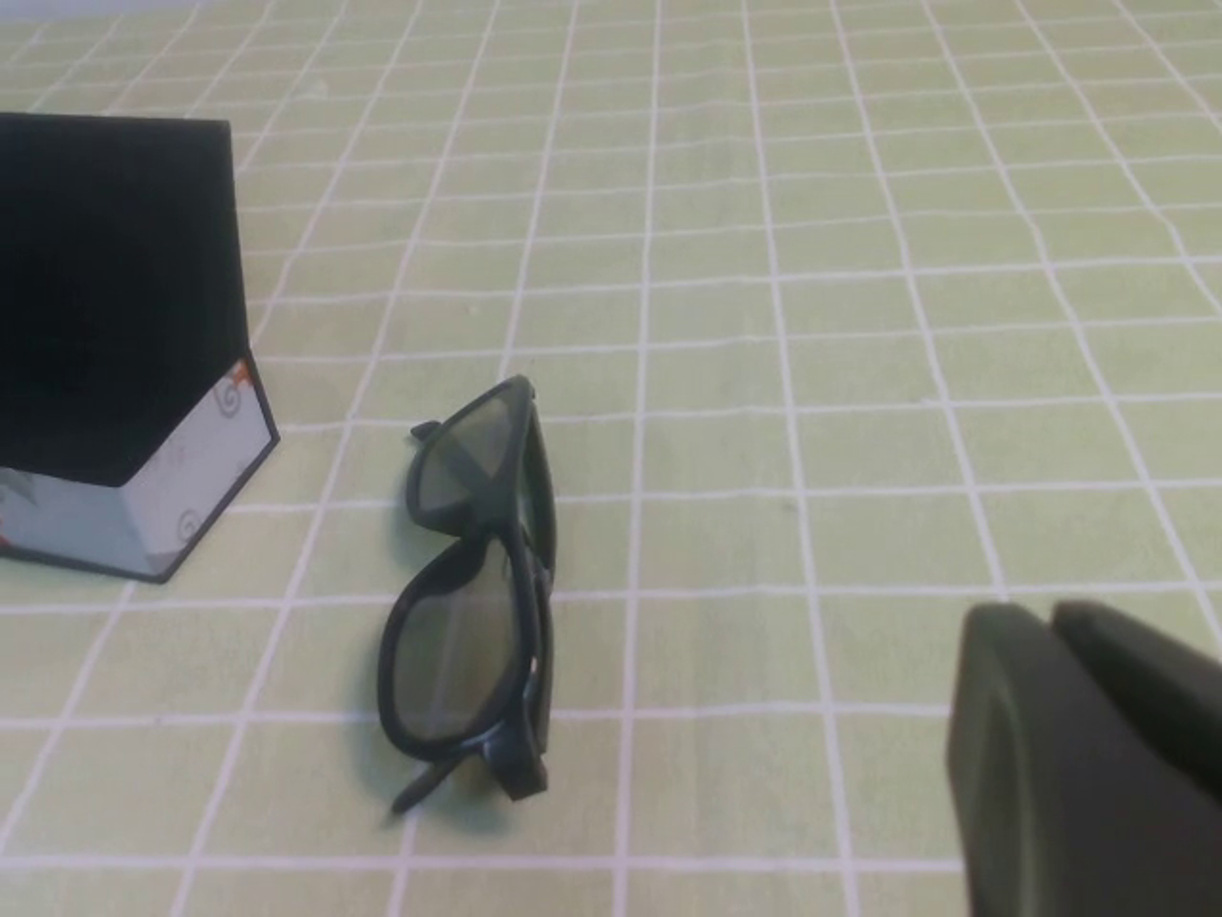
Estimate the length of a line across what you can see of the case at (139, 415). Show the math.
Real span: about 13.2 cm
Edge pixels: (139, 119), (139, 577)
Apparent span = 577 - 119 = 458 px
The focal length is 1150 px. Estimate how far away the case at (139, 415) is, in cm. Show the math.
Distance from the camera = focal length * real span / apparent span = 1150 * 13.2 / 458 = 33.1 cm
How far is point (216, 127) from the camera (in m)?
0.331
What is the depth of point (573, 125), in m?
0.551
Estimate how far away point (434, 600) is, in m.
0.324
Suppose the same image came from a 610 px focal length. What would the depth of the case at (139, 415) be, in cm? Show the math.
Distance from the camera = focal length * real span / apparent span = 610 * 13.2 / 458 = 17.6 cm
